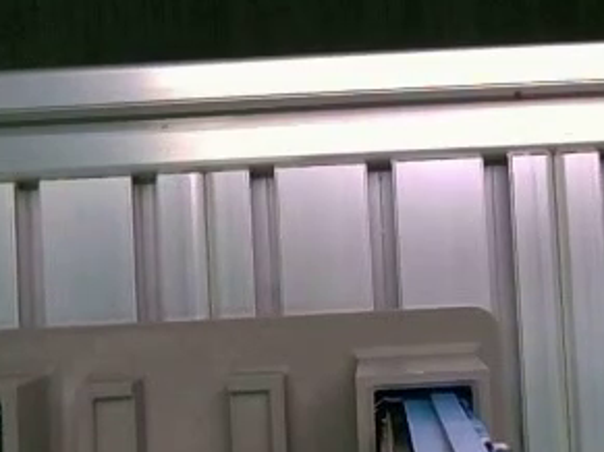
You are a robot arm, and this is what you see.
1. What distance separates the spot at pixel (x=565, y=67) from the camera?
~269 mm
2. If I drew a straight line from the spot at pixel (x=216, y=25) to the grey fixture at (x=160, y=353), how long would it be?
~850 mm
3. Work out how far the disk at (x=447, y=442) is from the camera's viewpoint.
~177 mm
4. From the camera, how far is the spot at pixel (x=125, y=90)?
~283 mm
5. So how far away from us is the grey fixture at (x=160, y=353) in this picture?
~273 mm
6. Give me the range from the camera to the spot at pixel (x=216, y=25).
~1066 mm
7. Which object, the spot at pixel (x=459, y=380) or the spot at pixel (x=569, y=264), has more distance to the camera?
the spot at pixel (x=569, y=264)
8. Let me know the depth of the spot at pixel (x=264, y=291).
~280 mm
